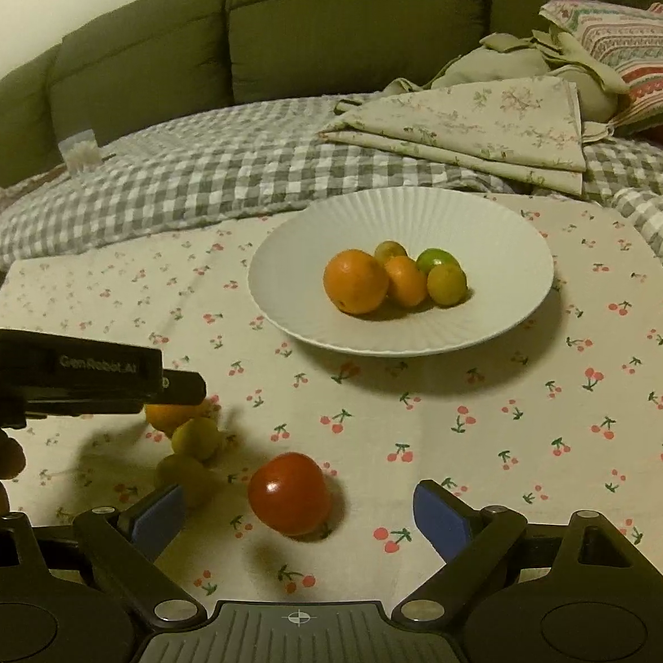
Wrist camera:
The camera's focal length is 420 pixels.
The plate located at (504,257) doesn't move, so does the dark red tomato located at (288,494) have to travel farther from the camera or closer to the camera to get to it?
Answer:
farther
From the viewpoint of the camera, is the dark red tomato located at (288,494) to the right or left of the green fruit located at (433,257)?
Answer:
left
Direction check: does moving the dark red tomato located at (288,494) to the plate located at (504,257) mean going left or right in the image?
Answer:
right
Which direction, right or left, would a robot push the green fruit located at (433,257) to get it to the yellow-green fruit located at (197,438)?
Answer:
left
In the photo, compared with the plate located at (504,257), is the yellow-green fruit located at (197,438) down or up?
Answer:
down
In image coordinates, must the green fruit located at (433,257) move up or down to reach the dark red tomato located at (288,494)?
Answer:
down
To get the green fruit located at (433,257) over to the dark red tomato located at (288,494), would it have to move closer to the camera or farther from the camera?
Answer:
closer
